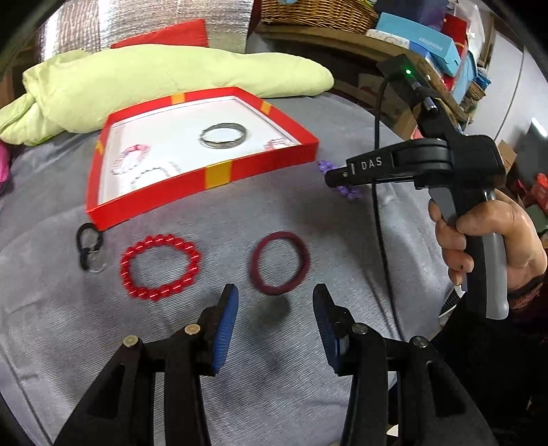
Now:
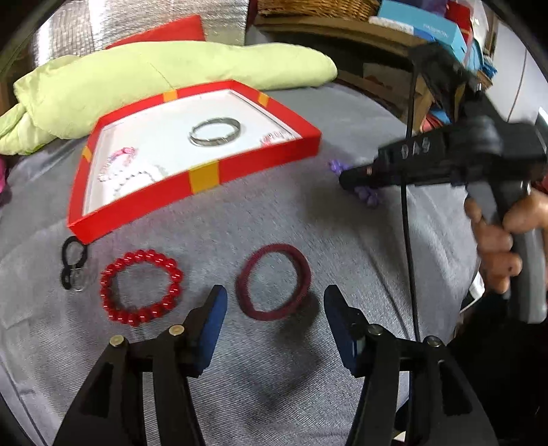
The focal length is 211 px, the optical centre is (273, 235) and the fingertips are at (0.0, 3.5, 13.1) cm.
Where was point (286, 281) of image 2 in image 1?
[289, 262]
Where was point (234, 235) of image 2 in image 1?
[244, 224]
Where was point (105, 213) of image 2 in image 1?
[122, 202]
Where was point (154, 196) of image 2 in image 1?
[170, 189]
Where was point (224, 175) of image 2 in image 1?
[234, 174]
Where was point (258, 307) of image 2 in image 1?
[266, 283]
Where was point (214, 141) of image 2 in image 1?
[224, 144]
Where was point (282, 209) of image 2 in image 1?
[285, 205]
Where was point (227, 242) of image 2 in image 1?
[238, 230]
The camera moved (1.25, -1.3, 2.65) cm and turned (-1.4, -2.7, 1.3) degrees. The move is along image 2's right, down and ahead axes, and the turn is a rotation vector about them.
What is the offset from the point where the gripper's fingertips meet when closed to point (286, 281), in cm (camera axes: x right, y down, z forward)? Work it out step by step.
In image 1: (289, 262)
Lens distortion: small
Without the rotation = (289, 262) rotated by (1.4, 2.7, -1.3) degrees = (300, 256)
Shift in y = 256 - 281 = -25 px
Pixels from centre = 256 - 235 = 21 px
Depth = (focal length × move down - pixels from centre × move ahead) / shift = (211 × (-1.3) - 21 × 2.65) / (-25) = (-274.3 - 55.65) / (-25) = -329.95 / (-25) = 13.2 cm
Right of the camera = (x - centre x) × depth / focal length = (286 - 273) × 13.2 / 211 = 0.8 cm
Down from the camera = (y - centre y) × depth / focal length = (281 - 235) × 13.2 / 211 = 2.9 cm
From the fingertips = (right, down, depth) - fingertips = (0.8, 2.9, 13.2) - (0.0, 3.5, 13.1) = (0.8, -0.6, 0.1) cm
Between the fingers? yes
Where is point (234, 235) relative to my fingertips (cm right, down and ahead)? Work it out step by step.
In image 1: (244, 224)
Lens distortion: small
Without the rotation = (244, 224) rotated by (1.4, 2.7, -1.3) degrees = (254, 219)
Shift in x = 254 - 234 = 20 px
Pixels from centre = 254 - 273 = -19 px
Depth = (focal length × move right - pixels from centre × move ahead) / shift = (211 × 1.25 - (-19) × 2.65) / 20 = (263.75 - (-50.35)) / 20 = 314.1 / 20 = 15.7 cm
Right of the camera = (x - centre x) × depth / focal length = (234 - 273) × 15.7 / 211 = -2.9 cm
Down from the camera = (y - centre y) × depth / focal length = (235 - 235) × 15.7 / 211 = 0.0 cm
From the fingertips = (right, down, depth) - fingertips = (-2.9, 0.0, 15.7) - (0.0, 3.5, 13.1) = (-2.9, -3.5, 2.6) cm
Between the fingers? no
